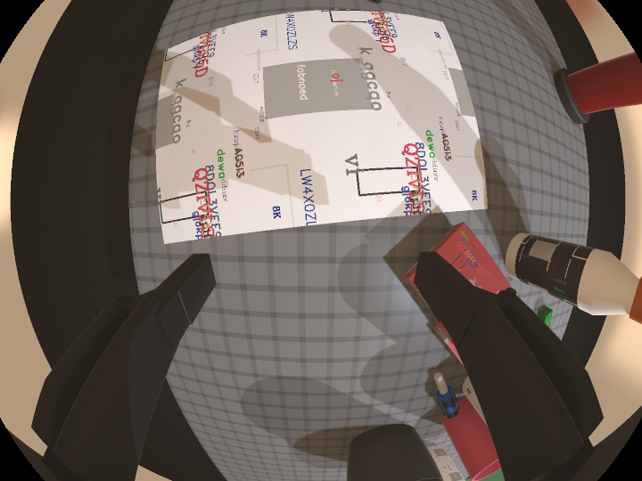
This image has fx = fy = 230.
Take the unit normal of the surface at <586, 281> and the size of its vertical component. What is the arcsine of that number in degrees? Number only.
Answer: 0
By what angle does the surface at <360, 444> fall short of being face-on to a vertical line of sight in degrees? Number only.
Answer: 82
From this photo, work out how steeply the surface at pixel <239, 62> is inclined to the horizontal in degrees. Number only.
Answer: 0
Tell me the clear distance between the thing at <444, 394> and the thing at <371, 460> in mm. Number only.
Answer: 41
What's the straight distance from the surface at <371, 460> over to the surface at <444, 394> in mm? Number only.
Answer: 111
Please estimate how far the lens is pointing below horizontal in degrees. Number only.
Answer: 81
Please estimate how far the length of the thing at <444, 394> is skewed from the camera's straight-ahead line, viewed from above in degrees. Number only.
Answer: 25
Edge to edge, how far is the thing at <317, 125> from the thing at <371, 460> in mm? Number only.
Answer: 251
